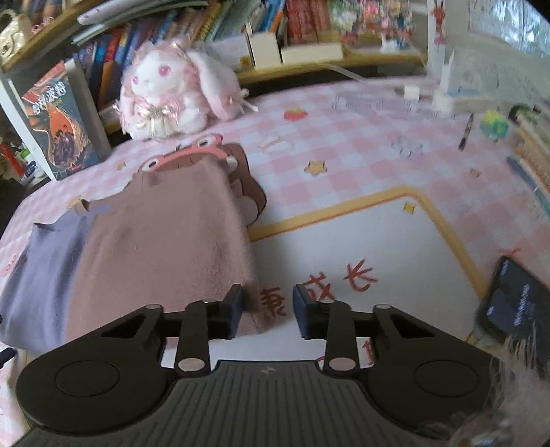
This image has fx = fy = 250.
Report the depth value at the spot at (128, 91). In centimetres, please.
35.0

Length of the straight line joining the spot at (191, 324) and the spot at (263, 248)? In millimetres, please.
152

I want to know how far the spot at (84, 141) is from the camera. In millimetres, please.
386

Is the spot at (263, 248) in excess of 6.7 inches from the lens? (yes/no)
Yes.

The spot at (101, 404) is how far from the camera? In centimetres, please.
3.6

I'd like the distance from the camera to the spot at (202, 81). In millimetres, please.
337

